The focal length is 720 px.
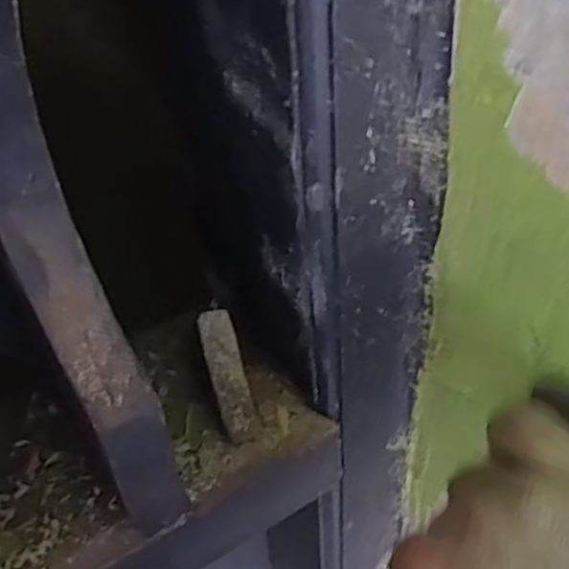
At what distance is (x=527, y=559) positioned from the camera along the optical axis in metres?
0.194

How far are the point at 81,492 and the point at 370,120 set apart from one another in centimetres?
17.4

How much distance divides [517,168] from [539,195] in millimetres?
10

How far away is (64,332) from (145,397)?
0.106ft

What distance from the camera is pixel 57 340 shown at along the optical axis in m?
0.226

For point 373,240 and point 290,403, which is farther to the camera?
point 290,403

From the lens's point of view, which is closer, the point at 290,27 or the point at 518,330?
the point at 290,27

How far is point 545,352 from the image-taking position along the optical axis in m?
0.233

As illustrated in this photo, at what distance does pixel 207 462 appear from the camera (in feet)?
0.918

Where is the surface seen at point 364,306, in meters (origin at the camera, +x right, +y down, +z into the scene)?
(0.030, 0.009, 0.268)

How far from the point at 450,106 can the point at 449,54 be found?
0.050 ft

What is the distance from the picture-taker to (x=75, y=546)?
0.842 ft

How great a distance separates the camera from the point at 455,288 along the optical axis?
262 mm

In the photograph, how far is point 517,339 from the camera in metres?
0.242

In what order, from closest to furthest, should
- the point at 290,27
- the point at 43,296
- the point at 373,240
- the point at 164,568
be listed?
the point at 290,27 → the point at 43,296 → the point at 373,240 → the point at 164,568

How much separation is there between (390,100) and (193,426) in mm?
149

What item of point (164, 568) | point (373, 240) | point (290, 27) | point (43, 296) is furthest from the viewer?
point (164, 568)

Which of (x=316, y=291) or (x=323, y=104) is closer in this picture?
(x=323, y=104)

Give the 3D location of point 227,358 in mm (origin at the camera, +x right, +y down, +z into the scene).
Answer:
(-23, 30, 284)

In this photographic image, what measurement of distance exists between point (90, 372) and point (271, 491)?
0.109m

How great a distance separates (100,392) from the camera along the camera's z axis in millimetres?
227

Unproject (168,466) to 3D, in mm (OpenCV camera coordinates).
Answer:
(-42, 66, 253)

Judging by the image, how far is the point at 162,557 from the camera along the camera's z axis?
27.5 centimetres
